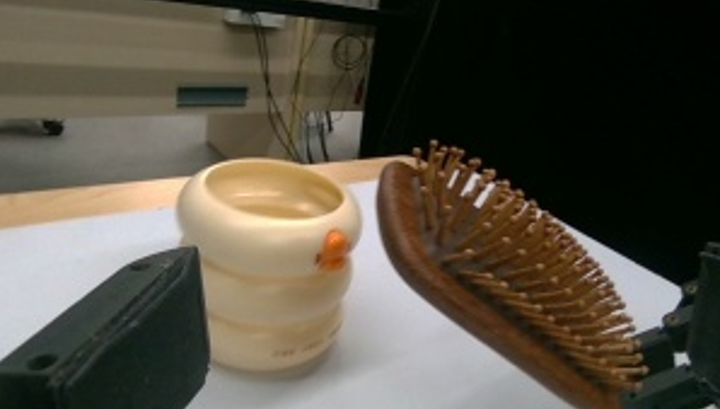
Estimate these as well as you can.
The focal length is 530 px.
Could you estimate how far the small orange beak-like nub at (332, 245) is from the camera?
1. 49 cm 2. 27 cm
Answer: 2
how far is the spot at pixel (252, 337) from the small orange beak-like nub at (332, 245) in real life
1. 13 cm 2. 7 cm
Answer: 2
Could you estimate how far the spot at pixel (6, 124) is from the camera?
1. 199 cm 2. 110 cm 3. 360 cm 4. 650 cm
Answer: 1
